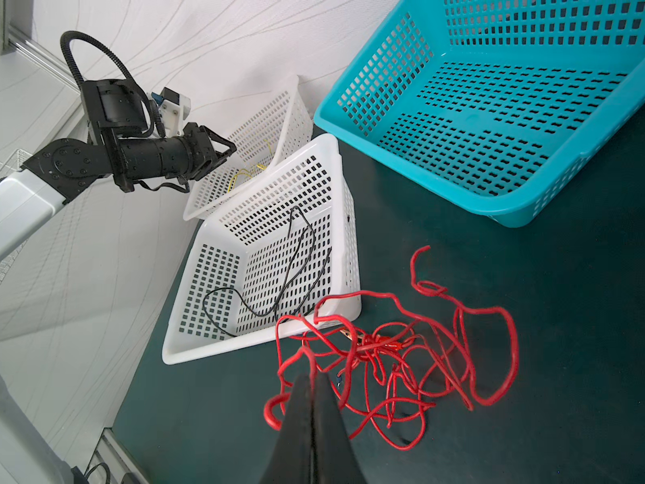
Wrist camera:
**Question:** I'd like to know the distance between the surface at x=394, y=128 and the counter located at x=582, y=398. Report lengths in mm.
**Answer:** about 395 millimeters

**Question:** Can you see whether the surface at x=49, y=311 or the counter located at x=582, y=398 is farther from the camera?
**Answer:** the surface at x=49, y=311

**Question:** Which of the surface at x=339, y=226 and the surface at x=170, y=451 is at the greater distance from the camera?
**Answer:** the surface at x=170, y=451

**Question:** Estimate the distance from the camera to the surface at x=357, y=92. Report lengths in mm.
**Answer:** about 454 millimeters

**Question:** Tell me how far into the scene the surface at x=310, y=231 sits, measured from the camera. Report lengths in mm.
**Answer:** about 481 millimeters

